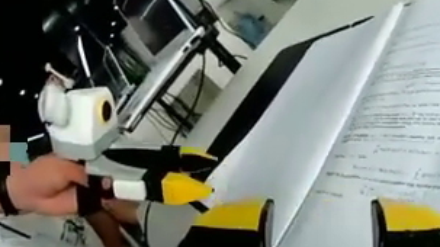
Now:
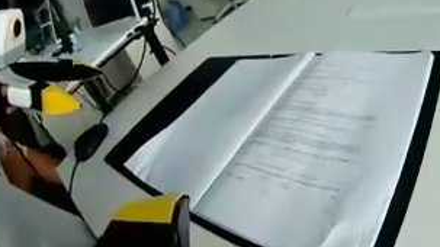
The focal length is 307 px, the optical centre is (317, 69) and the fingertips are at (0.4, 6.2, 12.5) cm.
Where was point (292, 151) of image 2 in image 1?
[408, 139]
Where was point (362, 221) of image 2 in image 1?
out of view
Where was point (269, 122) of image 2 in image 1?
[365, 105]
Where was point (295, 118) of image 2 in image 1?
[400, 90]
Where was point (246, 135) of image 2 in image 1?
[337, 130]
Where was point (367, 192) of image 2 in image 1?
out of view
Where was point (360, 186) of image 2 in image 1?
out of view
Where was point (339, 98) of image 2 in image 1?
out of view
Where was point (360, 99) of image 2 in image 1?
out of view
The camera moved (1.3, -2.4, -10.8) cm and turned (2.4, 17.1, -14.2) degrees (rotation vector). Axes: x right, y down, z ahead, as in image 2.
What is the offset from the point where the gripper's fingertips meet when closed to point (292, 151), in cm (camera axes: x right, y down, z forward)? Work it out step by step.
Same point in image 1: (408, 139)
Lens distortion: small
Corrected for the turn = (408, 139) rotated by (-2.4, -17.1, 14.2) degrees = (294, 159)
Parallax in y = 159 - 151 = 8 px, too small to triangulate
Estimated depth ≈ 30.8 cm
Right of the camera ≈ -2.6 cm
Down from the camera ≈ 8.5 cm
From the fingertips = (right, down, depth) - fingertips = (-2.6, 8.5, 30.8) - (0.4, 6.2, 12.5) = (-3.0, 2.3, 18.3) cm
If I closed now, would that point be between the fingertips? no
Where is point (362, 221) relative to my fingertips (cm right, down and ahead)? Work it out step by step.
Same point in image 1: out of view, so can't triangulate
Estimated depth ≈ 21.7 cm
Right of the camera ≈ 3.5 cm
Down from the camera ≈ 11.8 cm
From the fingertips = (right, down, depth) - fingertips = (3.5, 11.8, 21.7) - (0.4, 6.2, 12.5) = (3.1, 5.6, 9.2) cm
If I closed now, would that point be between the fingertips? no
